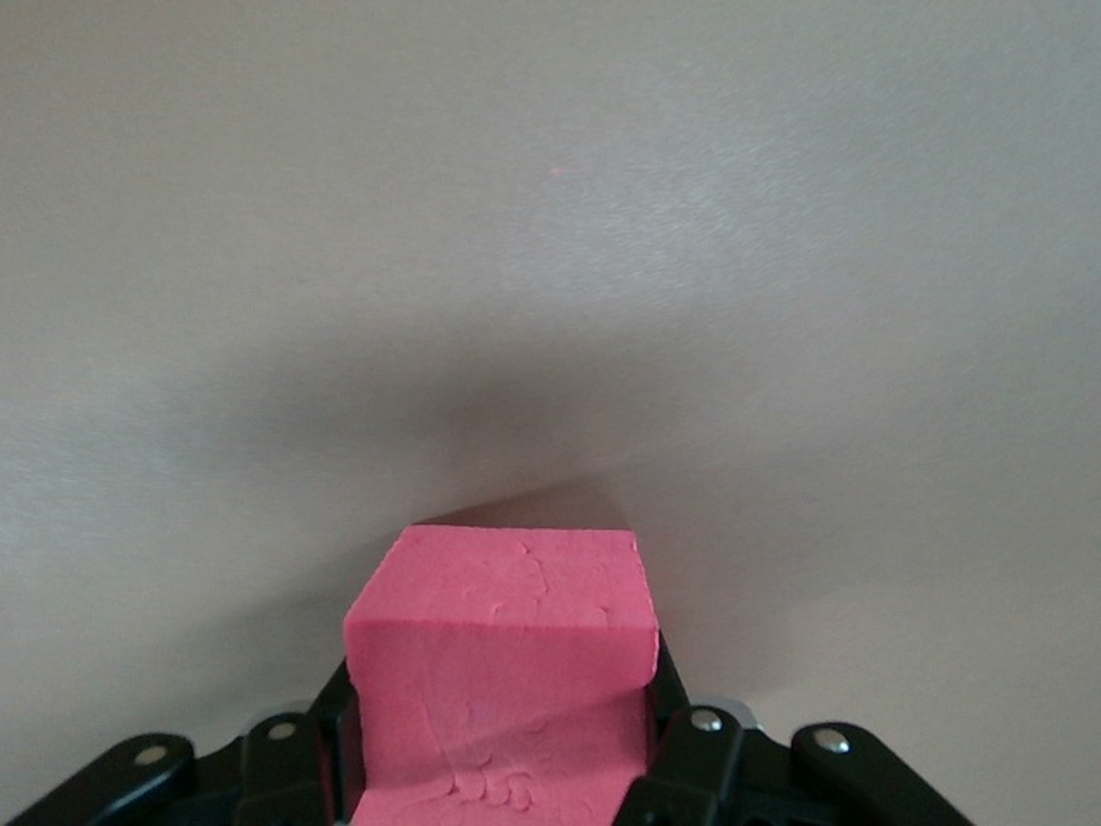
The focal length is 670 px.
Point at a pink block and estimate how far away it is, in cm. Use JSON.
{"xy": [503, 646], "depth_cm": 12.5}
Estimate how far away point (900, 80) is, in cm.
16.5
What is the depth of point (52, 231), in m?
0.171
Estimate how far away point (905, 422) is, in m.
0.178
